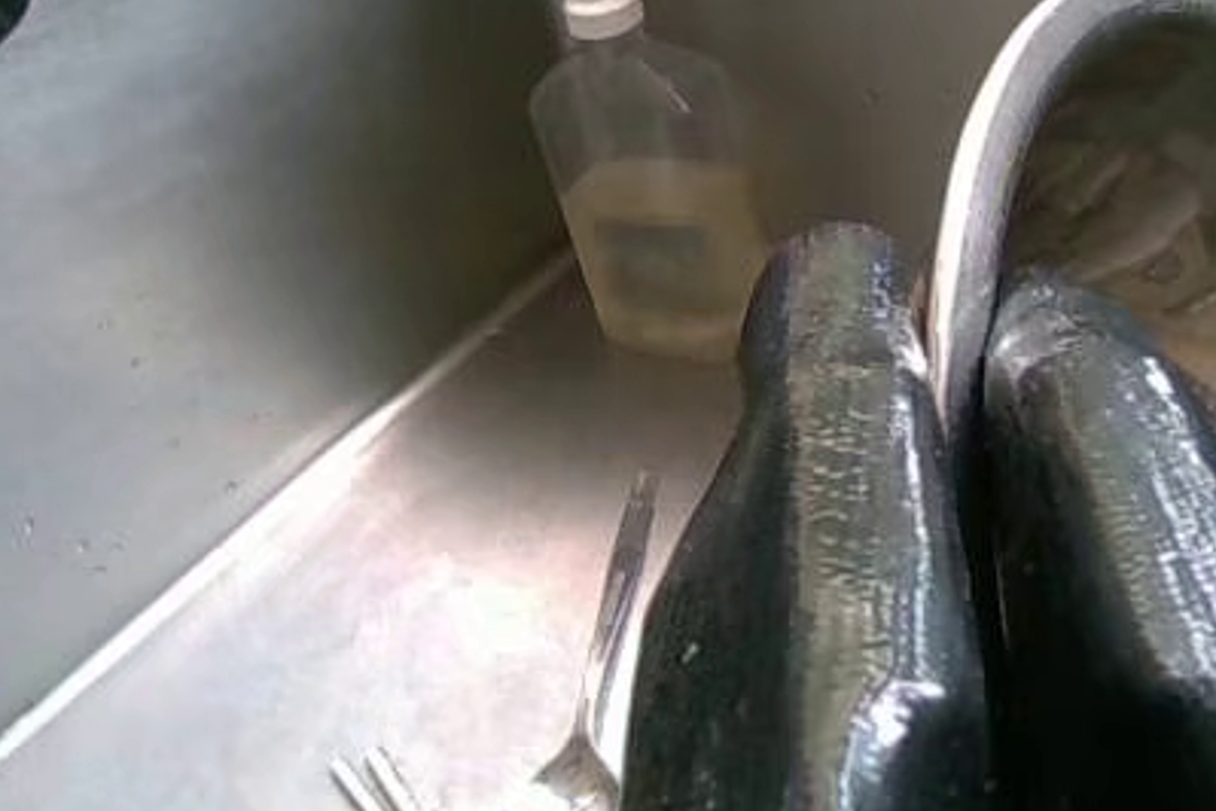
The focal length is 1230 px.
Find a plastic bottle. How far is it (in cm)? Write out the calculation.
Position in the image: (638, 117)
Edge pixels: (561, 196), (737, 137)
Size in pixels = √((737 − 561)² + (196 − 137)²) = 186 px
Real size ≈ 7.7 cm
Distance from the camera = focal length × real size ÷ size in pixels = 1230 × 7.7 ÷ 186 = 50.9 cm
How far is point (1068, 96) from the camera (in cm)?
13.2
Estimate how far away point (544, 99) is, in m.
0.47
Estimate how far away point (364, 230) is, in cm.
48.5
